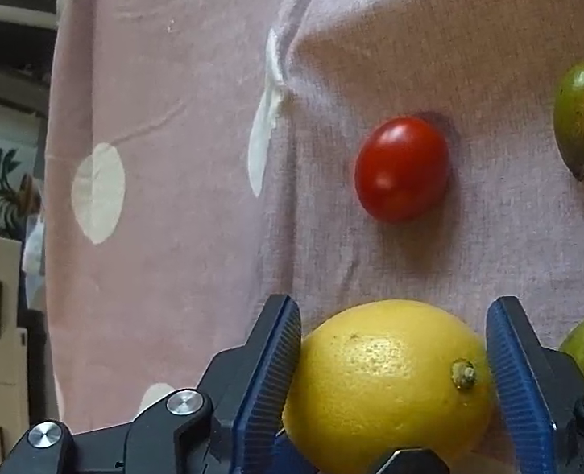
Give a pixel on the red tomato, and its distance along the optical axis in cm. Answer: x=401, y=167, 14.2 cm
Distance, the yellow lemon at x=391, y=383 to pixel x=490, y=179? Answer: ~6.9 cm
